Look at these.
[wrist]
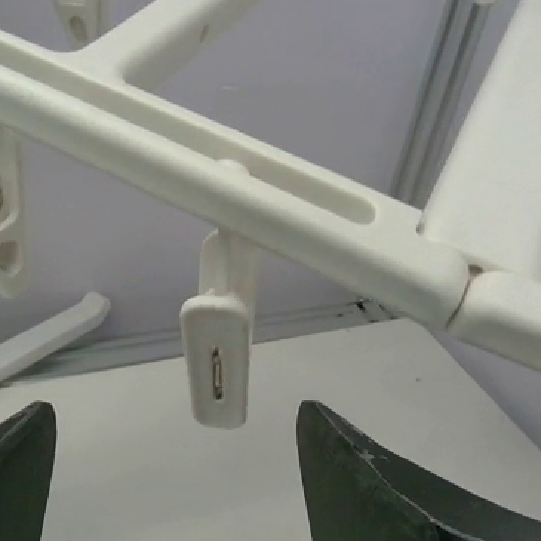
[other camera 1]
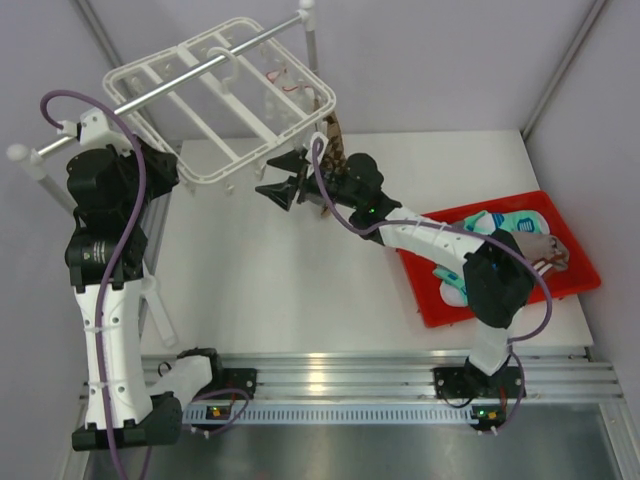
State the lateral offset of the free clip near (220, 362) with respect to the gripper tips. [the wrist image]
Right 1.0 cm.
